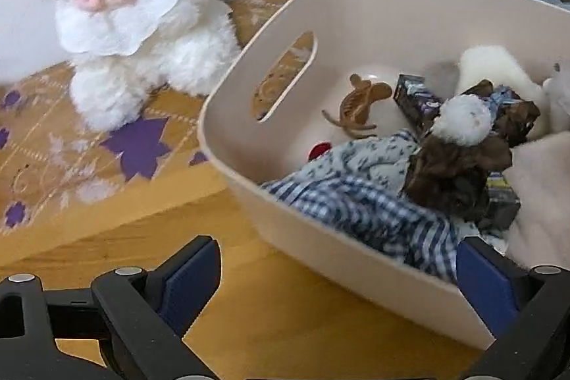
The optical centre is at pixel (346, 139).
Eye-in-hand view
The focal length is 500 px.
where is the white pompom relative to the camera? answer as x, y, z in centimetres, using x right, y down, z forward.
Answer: 6.3, -0.7, 25.0
